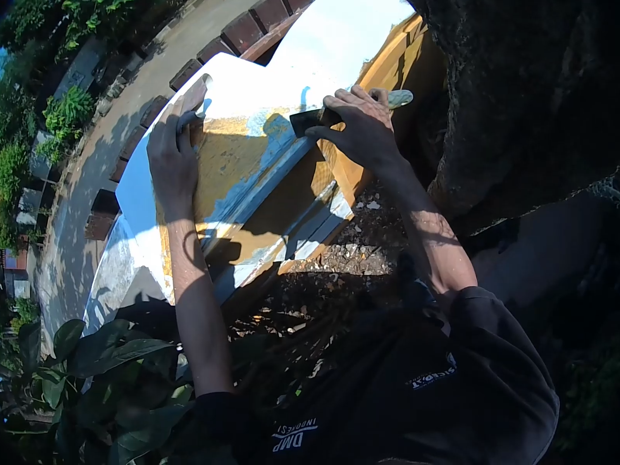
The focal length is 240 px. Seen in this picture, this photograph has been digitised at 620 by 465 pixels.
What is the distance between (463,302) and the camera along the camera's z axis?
27.4 centimetres

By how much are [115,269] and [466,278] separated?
746 millimetres

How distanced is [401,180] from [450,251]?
12.5cm

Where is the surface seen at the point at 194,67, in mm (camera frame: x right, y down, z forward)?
(-324, -465, 497)

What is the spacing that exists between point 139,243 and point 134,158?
0.614 ft

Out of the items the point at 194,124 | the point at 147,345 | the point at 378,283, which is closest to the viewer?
the point at 147,345

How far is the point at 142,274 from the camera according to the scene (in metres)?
0.454

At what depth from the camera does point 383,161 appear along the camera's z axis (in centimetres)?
30.3

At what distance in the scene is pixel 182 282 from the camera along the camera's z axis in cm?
30.3

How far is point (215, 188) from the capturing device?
0.355 meters

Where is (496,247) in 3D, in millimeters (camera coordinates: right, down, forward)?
(1042, 93, 1026)

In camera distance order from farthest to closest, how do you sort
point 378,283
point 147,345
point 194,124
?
point 378,283, point 194,124, point 147,345

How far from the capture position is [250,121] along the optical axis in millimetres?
339

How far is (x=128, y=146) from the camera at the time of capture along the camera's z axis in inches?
20.64

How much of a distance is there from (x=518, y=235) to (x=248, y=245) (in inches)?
54.88

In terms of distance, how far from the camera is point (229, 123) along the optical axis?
334 millimetres

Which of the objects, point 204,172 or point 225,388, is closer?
point 225,388

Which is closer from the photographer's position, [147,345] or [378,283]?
[147,345]

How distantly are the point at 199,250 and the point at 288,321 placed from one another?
121.7 centimetres

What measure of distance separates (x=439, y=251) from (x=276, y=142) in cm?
29.4

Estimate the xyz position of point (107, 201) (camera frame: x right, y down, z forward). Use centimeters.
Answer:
(-77.8, -11.3, 66.4)

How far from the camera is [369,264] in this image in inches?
55.04
